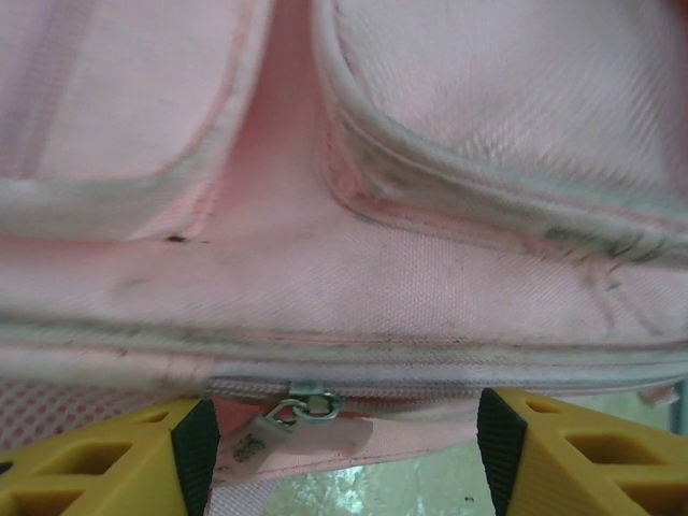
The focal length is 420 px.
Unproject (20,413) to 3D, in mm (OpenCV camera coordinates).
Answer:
(-65, 31, 84)

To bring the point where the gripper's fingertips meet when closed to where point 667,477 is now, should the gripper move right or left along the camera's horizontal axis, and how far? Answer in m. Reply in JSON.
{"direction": "right", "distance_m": 0.043}

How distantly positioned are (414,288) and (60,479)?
0.073 m

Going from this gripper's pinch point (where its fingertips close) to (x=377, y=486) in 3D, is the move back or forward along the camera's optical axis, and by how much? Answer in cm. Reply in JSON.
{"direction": "forward", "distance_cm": 7.8}

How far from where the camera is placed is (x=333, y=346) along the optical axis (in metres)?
0.091

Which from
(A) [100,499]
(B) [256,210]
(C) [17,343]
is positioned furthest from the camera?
(B) [256,210]

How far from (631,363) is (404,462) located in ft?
0.333

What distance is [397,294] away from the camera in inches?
3.78

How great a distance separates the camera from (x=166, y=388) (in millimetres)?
85

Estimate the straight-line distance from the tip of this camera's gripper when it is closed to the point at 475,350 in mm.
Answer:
33

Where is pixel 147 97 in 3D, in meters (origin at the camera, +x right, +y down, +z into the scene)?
(-0.039, -0.033, 0.085)

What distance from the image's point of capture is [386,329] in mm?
94

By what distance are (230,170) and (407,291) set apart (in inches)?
2.03

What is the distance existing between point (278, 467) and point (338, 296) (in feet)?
0.165

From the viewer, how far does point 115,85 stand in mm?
84

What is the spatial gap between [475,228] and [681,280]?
6.6cm

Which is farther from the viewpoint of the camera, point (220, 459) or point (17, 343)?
point (220, 459)

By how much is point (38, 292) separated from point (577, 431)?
0.101 meters

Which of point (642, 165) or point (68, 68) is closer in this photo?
point (68, 68)

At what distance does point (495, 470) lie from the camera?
8.6 cm

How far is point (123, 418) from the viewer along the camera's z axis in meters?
0.078

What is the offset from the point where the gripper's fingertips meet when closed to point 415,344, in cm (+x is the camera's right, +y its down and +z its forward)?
(1.5, -1.5, 0.2)

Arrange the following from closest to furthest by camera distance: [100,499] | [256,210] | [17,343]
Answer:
1. [100,499]
2. [17,343]
3. [256,210]

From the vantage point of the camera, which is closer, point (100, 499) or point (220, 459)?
point (100, 499)

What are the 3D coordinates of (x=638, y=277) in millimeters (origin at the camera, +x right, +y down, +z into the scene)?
(82, 5, 115)

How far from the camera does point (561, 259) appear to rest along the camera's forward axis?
0.363ft

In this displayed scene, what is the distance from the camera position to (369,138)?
0.086 m
